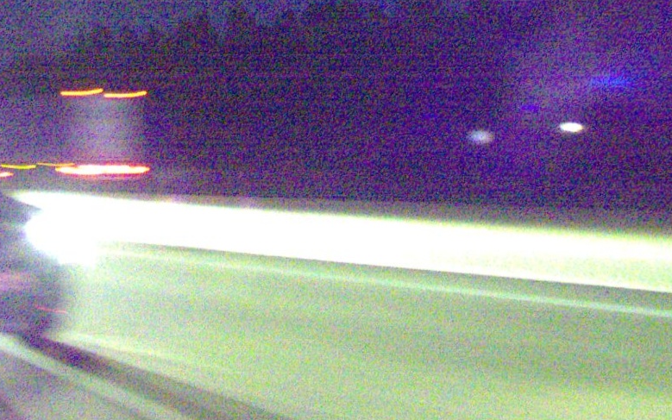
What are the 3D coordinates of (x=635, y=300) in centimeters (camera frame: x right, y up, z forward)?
(290, -84, 856)

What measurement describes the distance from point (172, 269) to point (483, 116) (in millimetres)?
29888

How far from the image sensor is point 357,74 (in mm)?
43654

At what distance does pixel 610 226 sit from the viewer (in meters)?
9.57

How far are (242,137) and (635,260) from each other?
40.7 meters

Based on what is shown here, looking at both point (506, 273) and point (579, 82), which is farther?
point (579, 82)

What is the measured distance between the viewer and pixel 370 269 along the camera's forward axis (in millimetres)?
11065

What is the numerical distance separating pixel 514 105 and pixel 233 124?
17189 mm

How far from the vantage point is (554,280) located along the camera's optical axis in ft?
32.0

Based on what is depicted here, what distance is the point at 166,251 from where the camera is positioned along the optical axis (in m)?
13.2

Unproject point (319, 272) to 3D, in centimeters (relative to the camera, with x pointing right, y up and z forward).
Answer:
(-21, -75, 1089)

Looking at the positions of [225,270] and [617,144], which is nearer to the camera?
[225,270]

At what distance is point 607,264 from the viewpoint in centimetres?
952

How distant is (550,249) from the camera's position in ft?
32.8

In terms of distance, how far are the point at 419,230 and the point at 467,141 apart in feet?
94.3

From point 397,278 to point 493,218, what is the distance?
4.56 ft

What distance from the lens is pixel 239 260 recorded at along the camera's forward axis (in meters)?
11.9

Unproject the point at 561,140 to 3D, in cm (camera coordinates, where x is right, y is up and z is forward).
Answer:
(939, 288, 3630)

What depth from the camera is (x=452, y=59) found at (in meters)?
39.9

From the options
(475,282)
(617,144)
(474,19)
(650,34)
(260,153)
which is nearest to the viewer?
(475,282)

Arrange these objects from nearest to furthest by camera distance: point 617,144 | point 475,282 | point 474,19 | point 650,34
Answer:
point 475,282 → point 617,144 → point 650,34 → point 474,19

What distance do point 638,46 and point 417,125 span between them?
34.4 feet

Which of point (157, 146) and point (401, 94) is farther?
point (401, 94)
